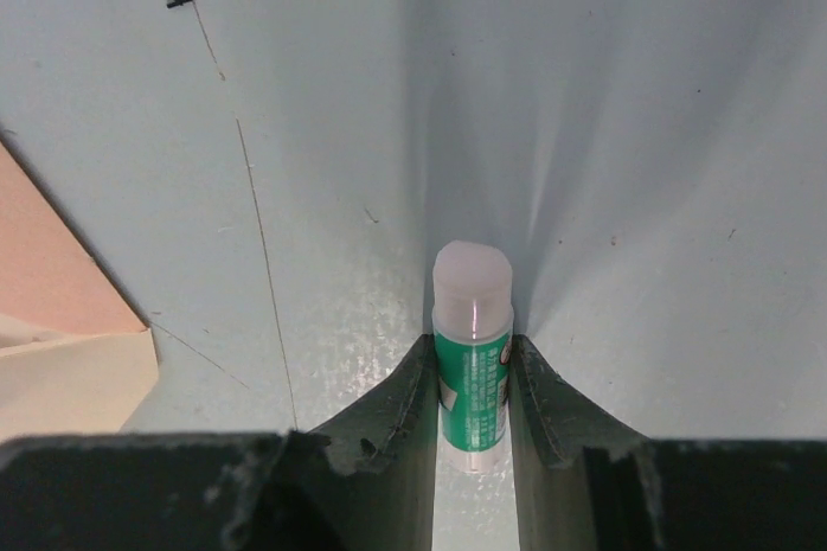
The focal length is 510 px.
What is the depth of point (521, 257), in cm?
13.3
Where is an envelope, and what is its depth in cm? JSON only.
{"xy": [62, 344], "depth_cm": 14.5}
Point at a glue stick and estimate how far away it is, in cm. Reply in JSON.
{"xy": [473, 273], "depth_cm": 11.3}
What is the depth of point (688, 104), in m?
0.111
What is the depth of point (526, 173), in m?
0.119
